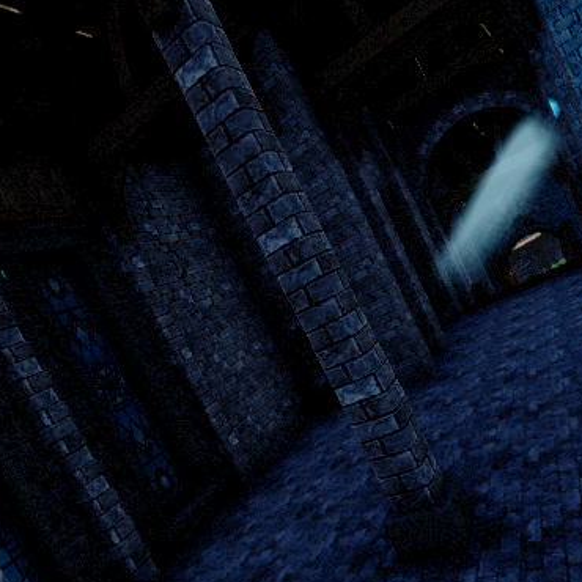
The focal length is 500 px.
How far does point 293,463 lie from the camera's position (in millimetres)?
9801

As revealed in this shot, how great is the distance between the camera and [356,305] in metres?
4.95

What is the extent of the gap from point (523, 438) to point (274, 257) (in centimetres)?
407

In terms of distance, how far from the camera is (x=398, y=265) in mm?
12863

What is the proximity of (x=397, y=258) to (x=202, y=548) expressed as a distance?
8.23 m

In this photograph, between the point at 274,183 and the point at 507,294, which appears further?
the point at 507,294

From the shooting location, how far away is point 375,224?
12.9 meters

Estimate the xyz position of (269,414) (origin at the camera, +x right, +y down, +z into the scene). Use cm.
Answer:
(-48, 283, 1119)

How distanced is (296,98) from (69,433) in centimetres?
803

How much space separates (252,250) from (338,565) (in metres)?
8.53

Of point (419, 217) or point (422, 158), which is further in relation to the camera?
point (422, 158)

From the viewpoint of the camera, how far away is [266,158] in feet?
15.5

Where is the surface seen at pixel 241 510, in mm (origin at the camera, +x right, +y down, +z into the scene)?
(-887, 3933, 8571)

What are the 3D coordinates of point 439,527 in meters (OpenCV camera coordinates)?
(1.43, 2.26, 4.51)

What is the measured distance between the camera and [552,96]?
14.2m

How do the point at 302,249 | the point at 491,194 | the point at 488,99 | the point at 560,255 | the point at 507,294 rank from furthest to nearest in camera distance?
the point at 560,255 > the point at 491,194 > the point at 488,99 > the point at 507,294 > the point at 302,249

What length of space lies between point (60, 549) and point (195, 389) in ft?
12.4

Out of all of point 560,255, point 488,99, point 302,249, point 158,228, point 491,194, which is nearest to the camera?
point 302,249

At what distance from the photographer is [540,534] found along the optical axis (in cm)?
425

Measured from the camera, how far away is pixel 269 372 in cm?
1194

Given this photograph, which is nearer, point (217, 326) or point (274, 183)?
point (274, 183)

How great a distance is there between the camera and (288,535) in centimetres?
667

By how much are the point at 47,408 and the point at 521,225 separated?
2526 cm
